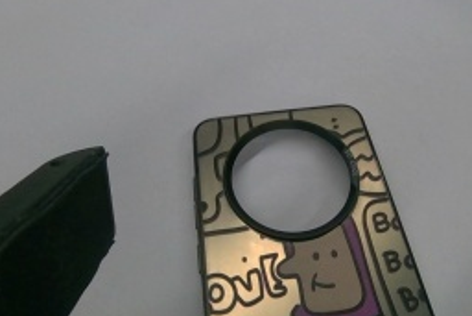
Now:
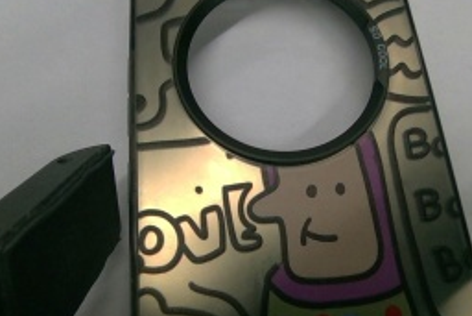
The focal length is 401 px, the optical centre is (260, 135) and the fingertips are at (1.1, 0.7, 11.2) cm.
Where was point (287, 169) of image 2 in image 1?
[299, 243]
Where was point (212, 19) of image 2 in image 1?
[244, 151]
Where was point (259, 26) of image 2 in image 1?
[274, 154]
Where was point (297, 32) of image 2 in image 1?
[299, 156]
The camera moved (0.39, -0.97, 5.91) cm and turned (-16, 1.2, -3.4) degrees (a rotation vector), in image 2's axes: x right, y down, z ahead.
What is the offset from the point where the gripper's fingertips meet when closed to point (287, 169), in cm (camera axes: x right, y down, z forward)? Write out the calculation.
In image 1: (299, 243)
Lens distortion: small
Without the rotation = (299, 243) rotated by (16, -1.2, 3.4) degrees = (286, 130)
Disparity in y = 130 - 169 = -39 px
Pixels from centre = 130 - 135 = -5 px
Depth = (focal length · move down - pixels from centre · move ahead) / disparity = (401 · (-0.97) - (-5) · 5.91) / (-39) = (-388.97 - (-29.55)) / (-39) = -359.42 / (-39) = 9.2 cm
Right of the camera = (x - centre x) · depth / focal length = (287 - 260) · 9.2 / 401 = 0.6 cm
Down from the camera = (y - centre y) · depth / focal length = (169 - 135) · 9.2 / 401 = 0.8 cm
Offset = (right, down, depth) - fingertips = (0.6, 0.8, 9.2) - (1.1, 0.7, 11.2) = (-0.5, 0.1, -2.0) cm
Is that point where the fingertips would close? yes
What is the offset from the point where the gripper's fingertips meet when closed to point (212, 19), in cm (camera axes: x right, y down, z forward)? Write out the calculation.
In image 1: (244, 151)
Lens distortion: small
Without the rotation = (244, 151) rotated by (16, -1.2, 3.4) degrees = (237, 36)
Disparity in x = 237 - 212 = 25 px
Pixels from centre = 237 - 260 = -23 px
Depth = (focal length · move right - pixels from centre · move ahead) / disparity = (401 · 0.39 - (-23) · 5.91) / 25 = (156.39 - (-135.93)) / 25 = 292.32 / 25 = 11.7 cm
Right of the camera = (x - centre x) · depth / focal length = (212 - 260) · 11.7 / 401 = -1.4 cm
Down from the camera = (y - centre y) · depth / focal length = (19 - 135) · 11.7 / 401 = -3.4 cm
Offset = (right, down, depth) - fingertips = (-1.4, -3.4, 11.7) - (1.1, 0.7, 11.2) = (-2.5, -4.1, 0.5) cm
Is that point where the fingertips would close? no
